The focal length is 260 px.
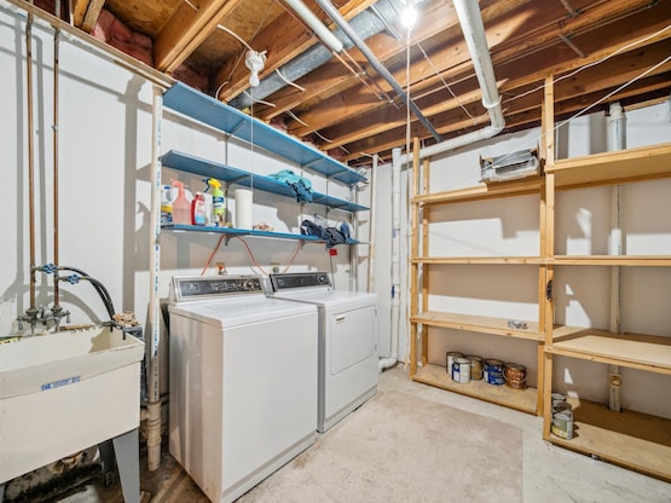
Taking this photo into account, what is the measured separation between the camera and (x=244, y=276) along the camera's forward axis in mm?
2039

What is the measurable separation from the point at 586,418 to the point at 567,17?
2642 millimetres

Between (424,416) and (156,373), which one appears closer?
(156,373)

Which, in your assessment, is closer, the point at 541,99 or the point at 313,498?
the point at 313,498

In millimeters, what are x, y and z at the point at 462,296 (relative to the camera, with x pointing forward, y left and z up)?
(2776, -1347, -482)

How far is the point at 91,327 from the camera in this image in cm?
141

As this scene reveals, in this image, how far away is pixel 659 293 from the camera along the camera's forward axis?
1956 millimetres

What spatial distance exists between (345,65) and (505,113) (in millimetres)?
1532

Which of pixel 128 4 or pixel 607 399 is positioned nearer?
pixel 128 4

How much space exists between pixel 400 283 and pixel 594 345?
5.68 feet

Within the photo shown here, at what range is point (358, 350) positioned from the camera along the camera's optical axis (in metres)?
2.10

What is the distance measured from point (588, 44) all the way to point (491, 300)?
2.05 metres

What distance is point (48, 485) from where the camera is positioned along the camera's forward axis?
1383mm

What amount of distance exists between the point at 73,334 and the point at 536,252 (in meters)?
3.35

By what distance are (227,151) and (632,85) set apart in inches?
123

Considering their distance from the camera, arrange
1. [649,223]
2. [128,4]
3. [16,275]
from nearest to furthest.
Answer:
[16,275] < [128,4] < [649,223]

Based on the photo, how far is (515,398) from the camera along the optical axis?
7.30ft

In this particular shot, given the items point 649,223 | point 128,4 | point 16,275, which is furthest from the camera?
point 649,223

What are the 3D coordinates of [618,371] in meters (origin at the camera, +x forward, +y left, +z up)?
(2.04, -2.23, -0.95)

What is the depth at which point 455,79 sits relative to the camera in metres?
2.02

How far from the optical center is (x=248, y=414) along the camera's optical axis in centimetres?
135

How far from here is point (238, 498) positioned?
134cm

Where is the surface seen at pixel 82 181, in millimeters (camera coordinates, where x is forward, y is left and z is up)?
(1525, 1438, 395)
